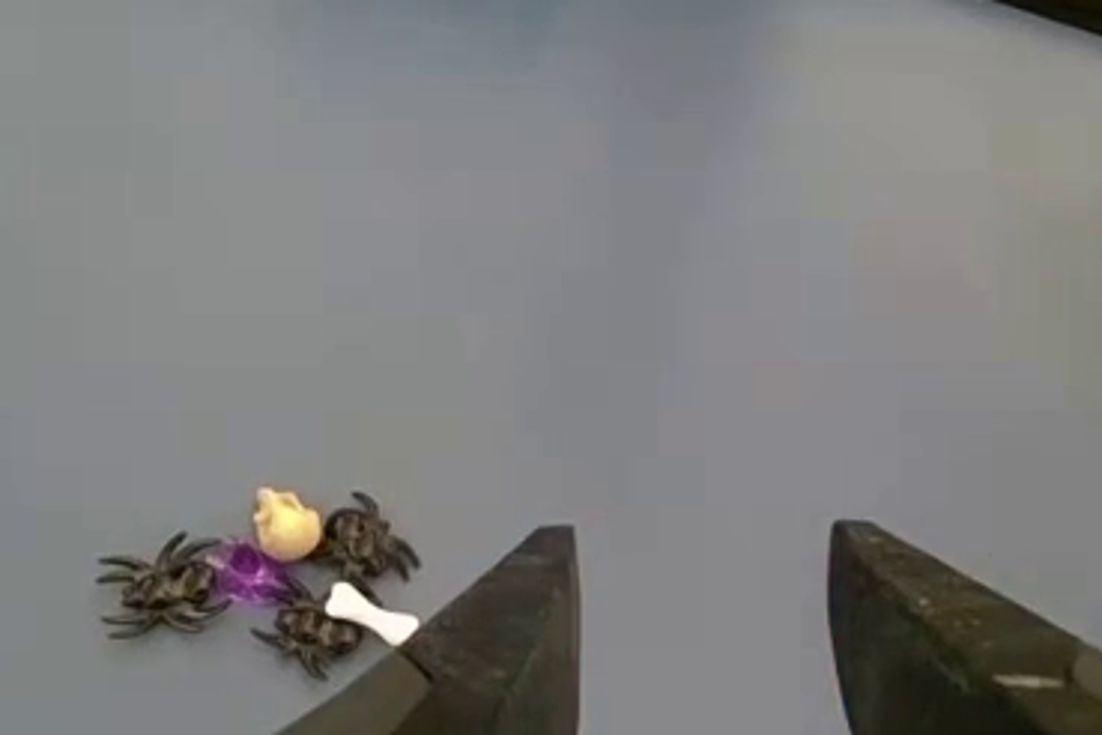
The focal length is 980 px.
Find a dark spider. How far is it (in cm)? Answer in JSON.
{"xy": [359, 545], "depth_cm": 26.7}
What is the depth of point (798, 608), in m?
0.292
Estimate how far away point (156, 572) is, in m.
0.251
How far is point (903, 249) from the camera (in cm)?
38.5
